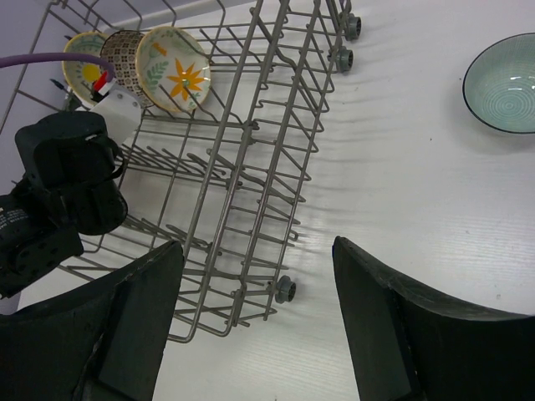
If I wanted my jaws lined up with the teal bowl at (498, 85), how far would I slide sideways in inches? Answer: right by 10.6
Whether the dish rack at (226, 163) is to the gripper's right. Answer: no
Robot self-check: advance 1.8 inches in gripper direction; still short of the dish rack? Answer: yes
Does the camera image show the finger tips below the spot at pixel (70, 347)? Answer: no
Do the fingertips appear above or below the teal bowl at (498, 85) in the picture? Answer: below
